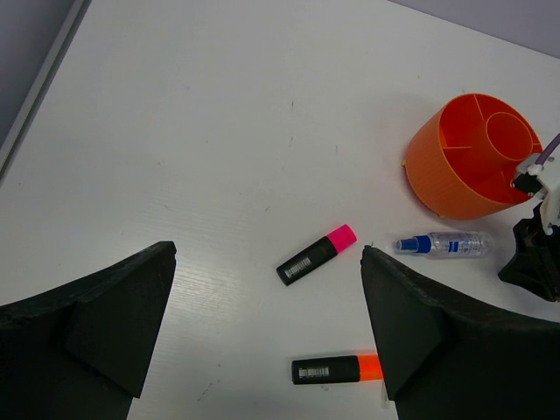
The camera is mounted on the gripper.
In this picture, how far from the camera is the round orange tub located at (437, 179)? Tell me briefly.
Around 40.8 centimetres.
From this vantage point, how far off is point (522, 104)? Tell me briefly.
Looks like 57.1 centimetres.
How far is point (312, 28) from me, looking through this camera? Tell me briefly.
It's roughly 52.6 centimetres from the lens.
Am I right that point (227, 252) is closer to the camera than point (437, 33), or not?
yes
